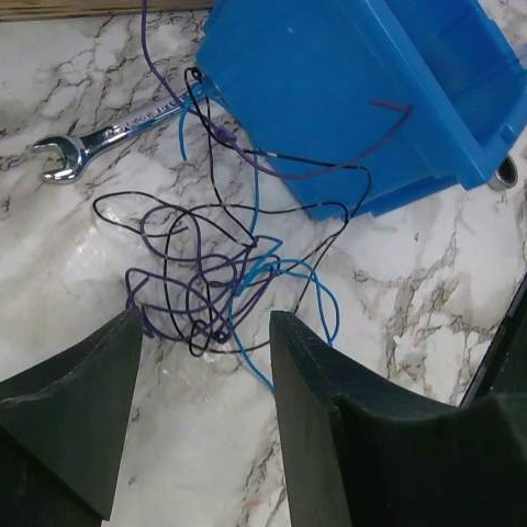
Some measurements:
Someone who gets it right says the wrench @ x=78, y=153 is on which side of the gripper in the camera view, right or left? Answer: left
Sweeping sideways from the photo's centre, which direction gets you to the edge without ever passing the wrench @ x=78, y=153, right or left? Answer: right
